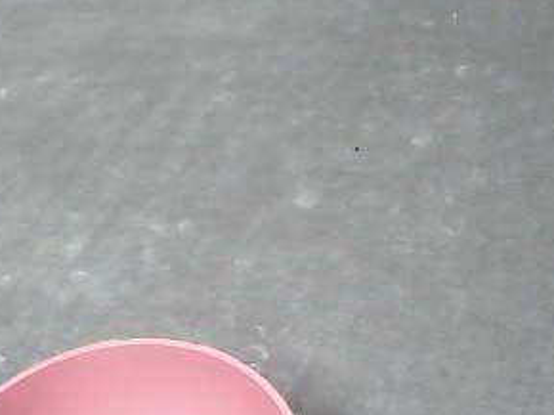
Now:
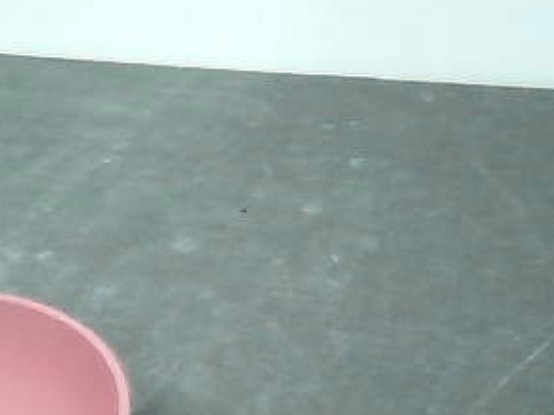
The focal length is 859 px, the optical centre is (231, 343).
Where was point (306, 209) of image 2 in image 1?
[416, 140]
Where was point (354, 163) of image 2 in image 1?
[459, 72]
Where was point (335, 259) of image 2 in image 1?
[448, 201]
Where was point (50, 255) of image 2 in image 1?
[189, 224]
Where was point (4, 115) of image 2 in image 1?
[114, 50]
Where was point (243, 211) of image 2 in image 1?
[356, 150]
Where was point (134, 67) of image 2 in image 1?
out of view
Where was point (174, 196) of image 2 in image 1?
[289, 137]
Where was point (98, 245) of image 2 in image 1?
[229, 208]
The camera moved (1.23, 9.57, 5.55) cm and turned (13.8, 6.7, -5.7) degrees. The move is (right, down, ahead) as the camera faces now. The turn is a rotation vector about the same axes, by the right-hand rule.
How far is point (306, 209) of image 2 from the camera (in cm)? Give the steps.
Same point in image 1: (416, 140)
Lens distortion: small
Without the rotation = (416, 140) rotated by (-13.8, -6.7, 5.7) degrees = (318, 366)
Disparity in y = 366 − 209 = 157 px
Pixels from centre = 366 − 343 = 23 px
Depth = (focal length × move down − pixels from centre × move ahead) ÷ disparity = (859 × 9.57 − 23 × 5.55) ÷ 157 = (8220.63 − 127.65) ÷ 157 = 8092.98 ÷ 157 = 51.5 cm
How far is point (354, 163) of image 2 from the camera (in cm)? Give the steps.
Same point in image 1: (459, 72)
Lens distortion: small
Without the rotation = (459, 72) rotated by (-13.8, -6.7, 5.7) degrees = (361, 308)
Disparity in y = 308 − 163 = 145 px
Pixels from centre = 308 − 343 = -35 px
Depth = (focal length × move down − pixels from centre × move ahead) ÷ disparity = (859 × 9.57 − (-35) × 5.55) ÷ 145 = (8220.63 − (-194.25)) ÷ 145 = 8414.88 ÷ 145 = 58.0 cm
